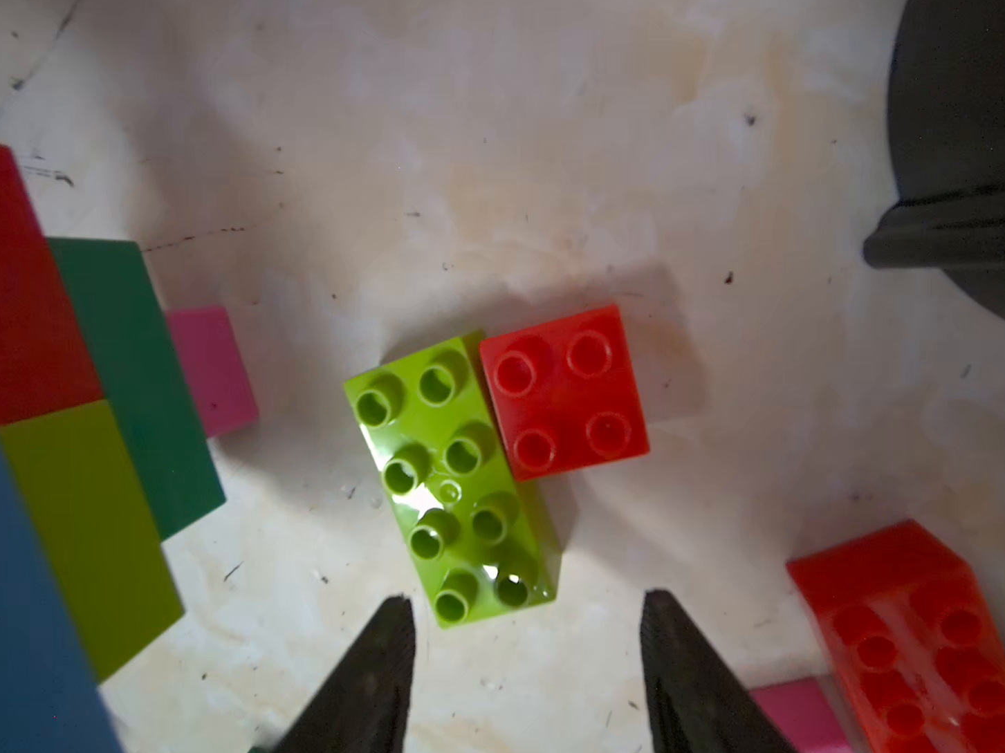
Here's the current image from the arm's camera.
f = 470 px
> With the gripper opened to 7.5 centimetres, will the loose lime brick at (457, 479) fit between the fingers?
yes
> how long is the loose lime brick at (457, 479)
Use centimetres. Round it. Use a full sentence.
In real life, the loose lime brick at (457, 479) is about 6 centimetres long.
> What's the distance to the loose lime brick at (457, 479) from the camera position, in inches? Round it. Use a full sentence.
The loose lime brick at (457, 479) lies at roughly 4 inches from the camera.
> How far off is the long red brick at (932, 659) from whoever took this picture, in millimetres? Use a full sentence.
From the lens, the long red brick at (932, 659) is about 99 millimetres away.
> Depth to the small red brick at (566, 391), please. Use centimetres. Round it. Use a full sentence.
The camera is separated from the small red brick at (566, 391) by 10 centimetres.
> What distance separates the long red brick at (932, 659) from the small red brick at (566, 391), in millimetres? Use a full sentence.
The segment joining the long red brick at (932, 659) and the small red brick at (566, 391) has a length of 94 millimetres.
